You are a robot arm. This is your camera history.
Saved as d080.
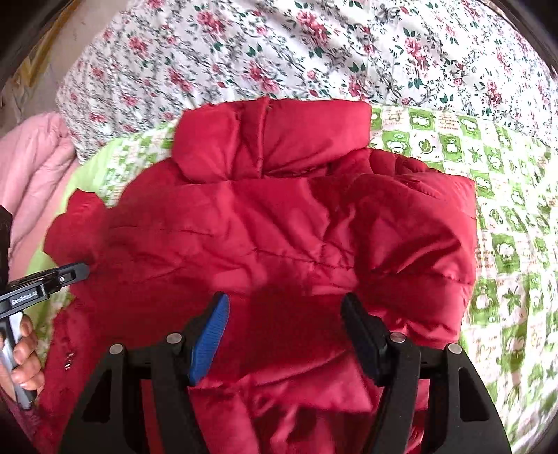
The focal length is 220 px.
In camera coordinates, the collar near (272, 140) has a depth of 21 centimeters.
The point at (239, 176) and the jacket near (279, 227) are 10 centimeters apart.
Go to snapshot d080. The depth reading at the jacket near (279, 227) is 16 centimeters.
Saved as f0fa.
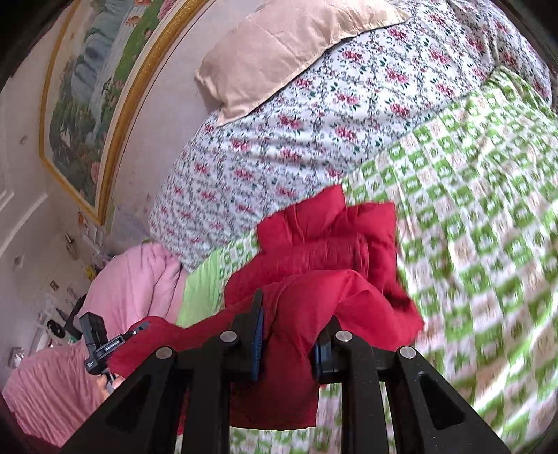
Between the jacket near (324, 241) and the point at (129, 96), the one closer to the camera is the jacket near (324, 241).
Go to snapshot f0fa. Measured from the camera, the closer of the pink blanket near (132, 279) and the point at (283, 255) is the point at (283, 255).
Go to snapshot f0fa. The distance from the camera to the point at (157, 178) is 92 centimeters.
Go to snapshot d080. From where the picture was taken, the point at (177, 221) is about 16 centimeters away.
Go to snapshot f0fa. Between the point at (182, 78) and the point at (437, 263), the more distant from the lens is the point at (182, 78).
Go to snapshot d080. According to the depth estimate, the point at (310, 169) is 21 centimeters from the camera.
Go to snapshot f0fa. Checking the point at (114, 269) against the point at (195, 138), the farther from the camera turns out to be the point at (114, 269).
